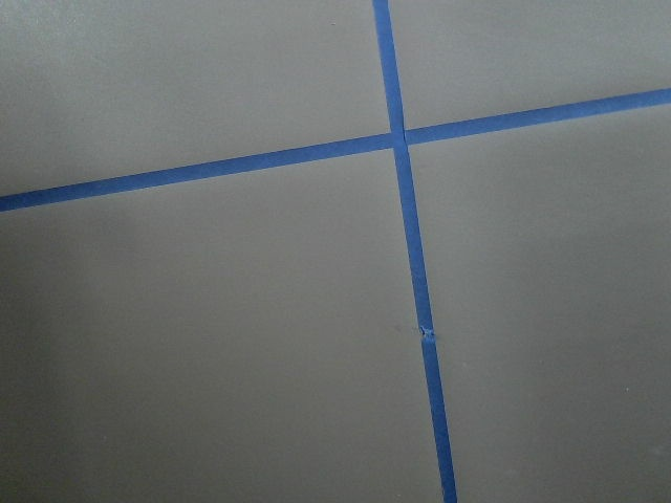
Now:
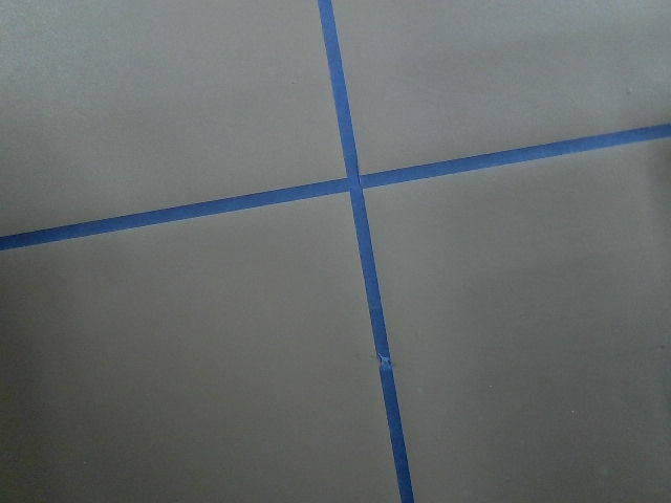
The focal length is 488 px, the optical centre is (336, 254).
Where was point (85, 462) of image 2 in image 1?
[105, 437]
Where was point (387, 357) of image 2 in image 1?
[430, 330]
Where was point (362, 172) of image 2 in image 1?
[407, 126]
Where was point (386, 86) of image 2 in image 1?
[436, 29]
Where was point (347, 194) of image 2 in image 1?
[390, 151]
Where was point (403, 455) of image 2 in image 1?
[444, 433]
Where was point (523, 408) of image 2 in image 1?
[574, 384]
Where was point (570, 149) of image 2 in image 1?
[638, 103]
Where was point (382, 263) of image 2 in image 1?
[427, 228]
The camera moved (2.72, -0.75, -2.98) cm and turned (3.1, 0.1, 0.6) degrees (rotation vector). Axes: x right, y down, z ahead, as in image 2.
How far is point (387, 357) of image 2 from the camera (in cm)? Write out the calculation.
In image 1: (430, 330)
Lens distortion: small
With the camera's turn undone = (430, 330) rotated by (-3.1, -0.1, -0.6) degrees = (431, 356)
Shift in x = 431 - 387 = 44 px
Pixels from centre = 431 - 336 = 95 px
Depth = (focal length × move right - pixels from centre × move ahead) / shift = (488 × 2.72 - 95 × (-2.98)) / 44 = (1327.36 - (-283.1)) / 44 = 1610.46 / 44 = 36.6 cm
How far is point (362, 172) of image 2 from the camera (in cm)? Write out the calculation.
In image 1: (407, 126)
Lens distortion: small
With the camera's turn undone = (407, 126) rotated by (-3.1, -0.1, -0.6) degrees = (404, 153)
Shift in x = 404 - 362 = 42 px
Pixels from centre = 404 - 336 = 68 px
Depth = (focal length × move right - pixels from centre × move ahead) / shift = (488 × 2.72 - 68 × (-2.98)) / 42 = (1327.36 - (-202.64)) / 42 = 1530 / 42 = 36.4 cm
